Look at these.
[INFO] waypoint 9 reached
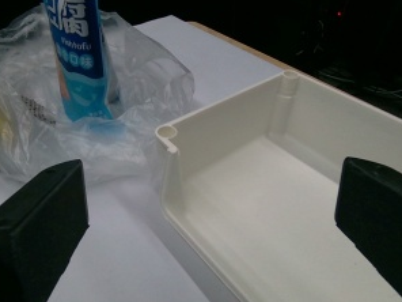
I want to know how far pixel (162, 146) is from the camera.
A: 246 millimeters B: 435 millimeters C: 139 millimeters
A

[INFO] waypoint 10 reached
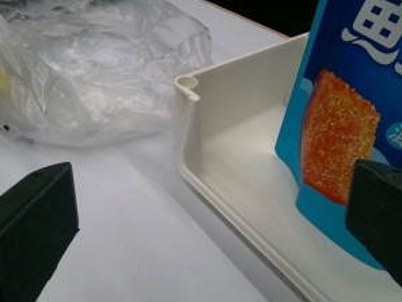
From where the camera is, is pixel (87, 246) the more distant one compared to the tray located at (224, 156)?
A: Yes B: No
B

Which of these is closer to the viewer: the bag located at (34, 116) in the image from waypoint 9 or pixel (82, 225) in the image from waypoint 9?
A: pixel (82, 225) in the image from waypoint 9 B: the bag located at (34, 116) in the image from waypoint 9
A

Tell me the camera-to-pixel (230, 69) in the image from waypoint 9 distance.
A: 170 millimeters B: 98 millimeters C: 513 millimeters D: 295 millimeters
C

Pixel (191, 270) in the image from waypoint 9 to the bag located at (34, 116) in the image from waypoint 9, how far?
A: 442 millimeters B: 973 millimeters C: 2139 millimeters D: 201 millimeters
D

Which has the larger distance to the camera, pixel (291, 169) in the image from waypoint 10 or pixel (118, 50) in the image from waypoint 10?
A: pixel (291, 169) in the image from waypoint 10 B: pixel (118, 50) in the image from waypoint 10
B

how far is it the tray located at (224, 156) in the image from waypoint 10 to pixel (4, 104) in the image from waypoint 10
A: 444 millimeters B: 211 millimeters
B

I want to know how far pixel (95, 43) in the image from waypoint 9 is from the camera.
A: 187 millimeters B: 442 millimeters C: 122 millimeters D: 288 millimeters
D

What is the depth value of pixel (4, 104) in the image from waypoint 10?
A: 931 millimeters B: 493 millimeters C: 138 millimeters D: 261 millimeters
D

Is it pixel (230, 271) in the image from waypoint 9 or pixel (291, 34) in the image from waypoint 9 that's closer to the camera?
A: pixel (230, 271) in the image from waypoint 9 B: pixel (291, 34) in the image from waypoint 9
A

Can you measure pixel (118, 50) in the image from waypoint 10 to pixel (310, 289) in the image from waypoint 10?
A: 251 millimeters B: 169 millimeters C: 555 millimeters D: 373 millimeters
D

